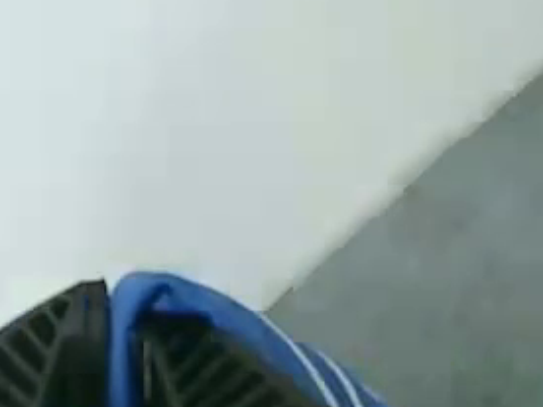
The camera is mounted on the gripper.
Give me the depth of point (388, 248).
Answer:
566mm
Give me the depth of point (142, 97).
Answer:
502mm
Give me the depth of point (329, 232).
Answer:
599mm
Give me the depth of point (380, 358).
Answer:
513mm
Give me the depth of point (394, 291).
Answer:
541mm
Give me the depth of point (63, 54).
Answer:
470mm
At what distance from the camera does point (351, 40) appear?
Answer:
551mm
I want to know how far point (142, 97) is from point (63, 54).
Answer:
54mm
